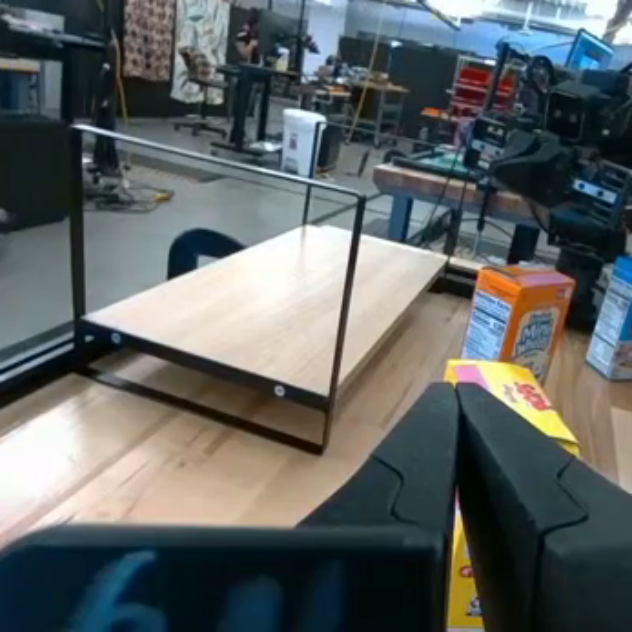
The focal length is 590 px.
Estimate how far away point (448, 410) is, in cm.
9.2
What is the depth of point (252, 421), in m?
0.419
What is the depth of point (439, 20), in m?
3.696
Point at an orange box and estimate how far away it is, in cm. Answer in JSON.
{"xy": [521, 294], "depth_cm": 44.7}
